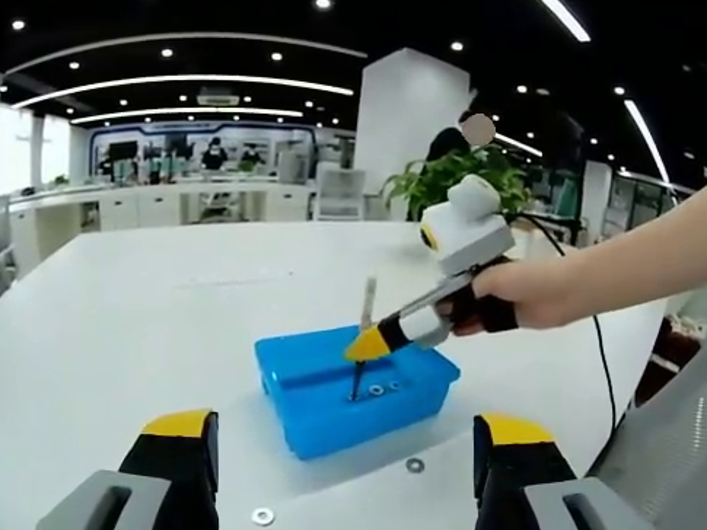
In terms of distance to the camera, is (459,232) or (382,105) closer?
(459,232)

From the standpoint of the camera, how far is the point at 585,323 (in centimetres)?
49.4

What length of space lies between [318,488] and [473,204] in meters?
0.258

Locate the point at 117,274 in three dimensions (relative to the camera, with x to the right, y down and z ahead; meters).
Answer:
(-0.505, 0.019, 0.516)

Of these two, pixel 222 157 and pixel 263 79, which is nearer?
pixel 263 79

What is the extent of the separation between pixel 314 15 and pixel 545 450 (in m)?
3.663

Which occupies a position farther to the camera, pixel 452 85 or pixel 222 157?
pixel 222 157

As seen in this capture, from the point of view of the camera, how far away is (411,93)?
2.991 m

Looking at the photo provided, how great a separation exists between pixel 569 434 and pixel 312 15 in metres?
3.688

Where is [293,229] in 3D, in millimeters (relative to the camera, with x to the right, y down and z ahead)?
(-207, -124, 1047)

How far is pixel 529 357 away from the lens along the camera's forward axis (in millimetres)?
382

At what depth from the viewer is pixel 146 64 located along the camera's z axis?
9.995 ft

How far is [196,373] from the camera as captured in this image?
0.968 ft

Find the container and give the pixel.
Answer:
(319, 414)

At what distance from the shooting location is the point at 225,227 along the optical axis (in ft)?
3.278

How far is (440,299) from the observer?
0.240 meters

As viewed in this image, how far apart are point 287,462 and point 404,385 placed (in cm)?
15.7

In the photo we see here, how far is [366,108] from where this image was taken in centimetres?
360.7
